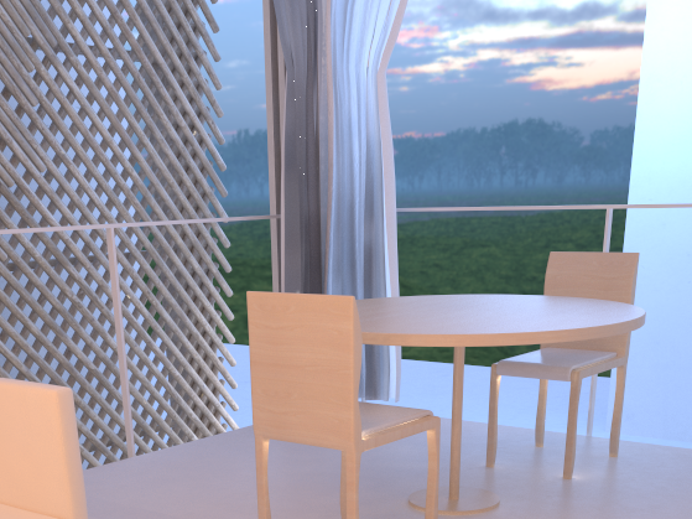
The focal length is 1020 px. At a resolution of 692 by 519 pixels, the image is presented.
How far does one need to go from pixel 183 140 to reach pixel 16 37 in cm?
109

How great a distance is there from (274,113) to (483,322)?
3.93 ft

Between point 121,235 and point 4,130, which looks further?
point 121,235

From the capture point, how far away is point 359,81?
263 centimetres

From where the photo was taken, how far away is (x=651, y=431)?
8641mm

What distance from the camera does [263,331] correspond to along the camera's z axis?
1.54 meters

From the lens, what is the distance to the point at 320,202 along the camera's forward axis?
8.81 feet

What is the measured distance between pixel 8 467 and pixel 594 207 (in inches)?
62.5

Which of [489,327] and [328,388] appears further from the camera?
[489,327]

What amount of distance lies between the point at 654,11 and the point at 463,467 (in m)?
7.12

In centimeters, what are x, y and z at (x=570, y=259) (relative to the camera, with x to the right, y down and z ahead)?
(46, 1, 228)

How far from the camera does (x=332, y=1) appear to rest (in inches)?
106

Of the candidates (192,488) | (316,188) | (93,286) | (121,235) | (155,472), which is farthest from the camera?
(93,286)

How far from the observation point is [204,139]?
17.0 ft

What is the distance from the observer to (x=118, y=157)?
468 centimetres

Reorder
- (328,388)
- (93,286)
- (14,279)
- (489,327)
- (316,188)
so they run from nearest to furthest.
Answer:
(328,388) < (489,327) < (316,188) < (14,279) < (93,286)

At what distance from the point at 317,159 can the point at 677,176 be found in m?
6.42

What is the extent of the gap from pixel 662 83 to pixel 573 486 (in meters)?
7.08

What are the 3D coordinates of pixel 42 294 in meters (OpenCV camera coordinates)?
(-1.21, 0.13, 4.27)

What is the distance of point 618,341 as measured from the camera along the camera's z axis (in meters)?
2.21

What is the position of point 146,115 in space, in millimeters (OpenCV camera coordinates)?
(-850, -561, 4824)

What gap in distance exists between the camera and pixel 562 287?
2281 mm

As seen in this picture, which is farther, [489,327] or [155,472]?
[155,472]
